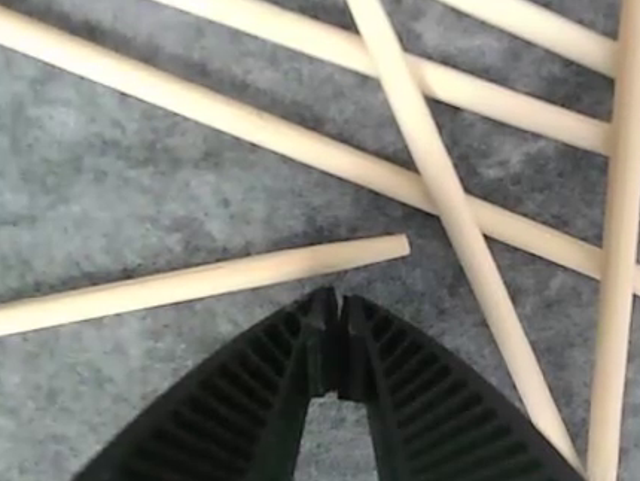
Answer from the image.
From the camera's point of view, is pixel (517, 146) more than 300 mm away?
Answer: no
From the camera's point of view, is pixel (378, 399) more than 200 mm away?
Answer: no
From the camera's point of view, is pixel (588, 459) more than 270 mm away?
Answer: no
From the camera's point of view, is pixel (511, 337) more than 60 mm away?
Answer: yes
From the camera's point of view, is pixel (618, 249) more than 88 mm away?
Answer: yes
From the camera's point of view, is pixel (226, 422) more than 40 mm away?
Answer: yes
